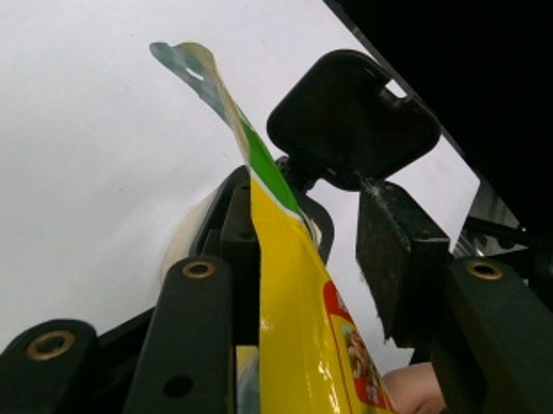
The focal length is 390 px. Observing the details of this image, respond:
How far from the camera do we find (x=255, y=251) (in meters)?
0.085

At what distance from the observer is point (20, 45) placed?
0.835ft

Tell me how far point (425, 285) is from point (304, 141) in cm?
14.3

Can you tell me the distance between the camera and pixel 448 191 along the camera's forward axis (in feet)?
1.426

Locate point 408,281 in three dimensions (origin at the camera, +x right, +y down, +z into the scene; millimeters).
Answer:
(28, 16, 81)

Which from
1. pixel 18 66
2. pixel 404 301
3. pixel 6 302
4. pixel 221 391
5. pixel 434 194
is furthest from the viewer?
pixel 434 194

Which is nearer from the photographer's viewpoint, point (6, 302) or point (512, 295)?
point (512, 295)

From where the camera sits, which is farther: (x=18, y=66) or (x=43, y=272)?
(x=18, y=66)

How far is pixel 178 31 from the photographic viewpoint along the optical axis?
12.57 inches

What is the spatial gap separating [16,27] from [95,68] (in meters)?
0.052

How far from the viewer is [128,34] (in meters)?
0.296

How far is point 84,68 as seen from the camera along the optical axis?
0.272 meters

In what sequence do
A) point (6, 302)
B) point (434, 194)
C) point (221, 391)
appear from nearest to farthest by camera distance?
point (221, 391) → point (6, 302) → point (434, 194)

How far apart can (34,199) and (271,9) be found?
27.9cm

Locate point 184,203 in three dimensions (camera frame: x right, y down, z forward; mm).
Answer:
(-67, -3, 280)

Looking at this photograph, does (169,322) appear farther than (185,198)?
No

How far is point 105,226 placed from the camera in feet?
0.817

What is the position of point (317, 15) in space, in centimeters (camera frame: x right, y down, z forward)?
(4.4, -20.6, 41.2)

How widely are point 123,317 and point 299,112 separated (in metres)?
0.163

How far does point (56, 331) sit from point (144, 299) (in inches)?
7.69

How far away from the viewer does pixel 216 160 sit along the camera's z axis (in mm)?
303

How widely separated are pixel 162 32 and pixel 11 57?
0.111 m

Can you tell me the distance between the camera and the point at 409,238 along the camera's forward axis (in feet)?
0.259
